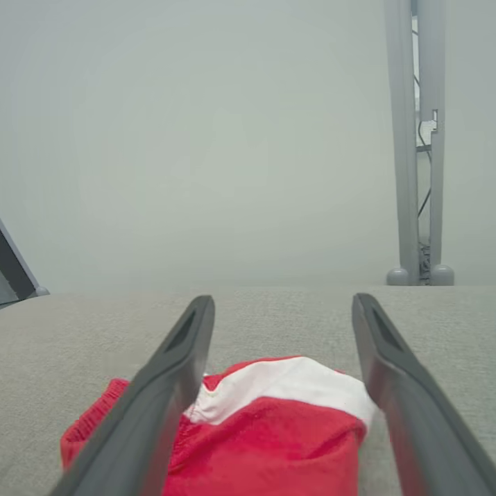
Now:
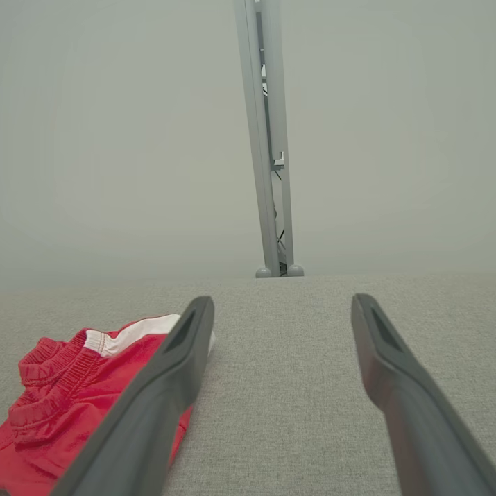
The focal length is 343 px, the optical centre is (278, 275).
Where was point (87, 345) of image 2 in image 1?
hidden
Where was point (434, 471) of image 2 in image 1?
on the gripper
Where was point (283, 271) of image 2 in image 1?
[424, 274]
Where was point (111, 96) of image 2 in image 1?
[220, 65]
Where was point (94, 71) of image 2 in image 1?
[202, 36]
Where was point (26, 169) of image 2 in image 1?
[136, 160]
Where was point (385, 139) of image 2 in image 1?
out of view
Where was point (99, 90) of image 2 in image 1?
[207, 59]
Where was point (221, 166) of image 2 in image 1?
[349, 139]
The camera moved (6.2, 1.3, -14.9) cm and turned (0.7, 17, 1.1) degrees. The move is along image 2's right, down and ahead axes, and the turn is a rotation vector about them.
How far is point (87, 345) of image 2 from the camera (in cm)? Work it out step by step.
Same point in image 1: hidden, so can't triangulate
Depth ~ 31.5 cm
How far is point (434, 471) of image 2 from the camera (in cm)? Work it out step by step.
Same point in image 1: it moves with the camera, so can't triangulate
Depth ~ 5.8 cm
